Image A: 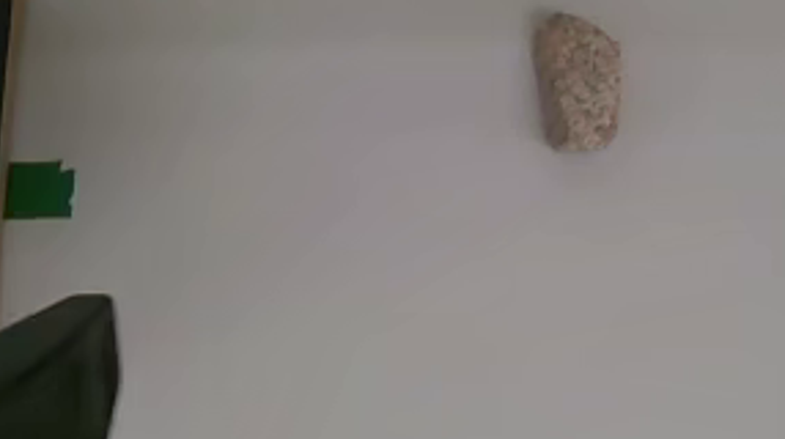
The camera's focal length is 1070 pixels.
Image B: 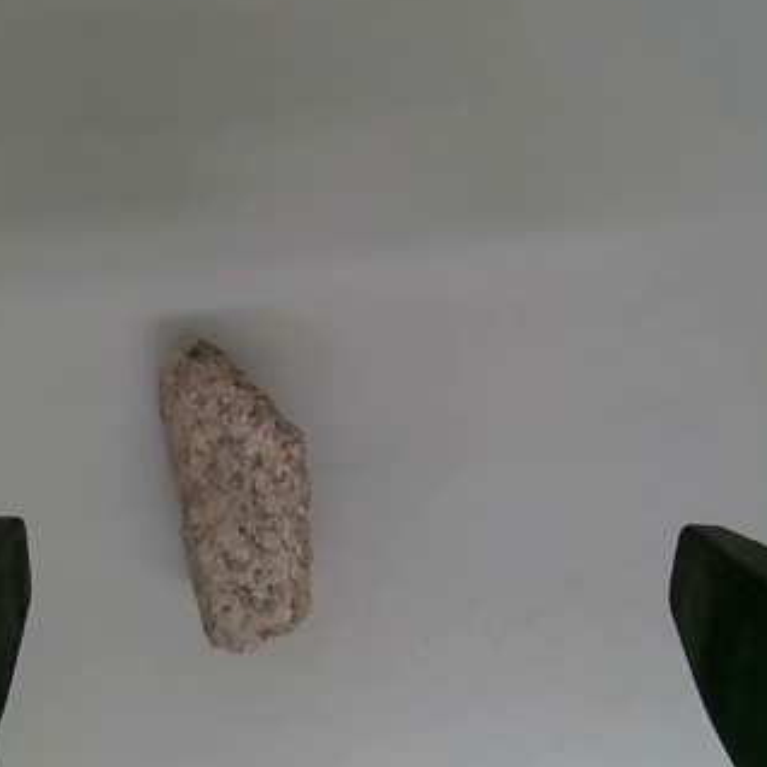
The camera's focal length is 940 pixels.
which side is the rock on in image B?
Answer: Left.
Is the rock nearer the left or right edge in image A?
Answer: Right.
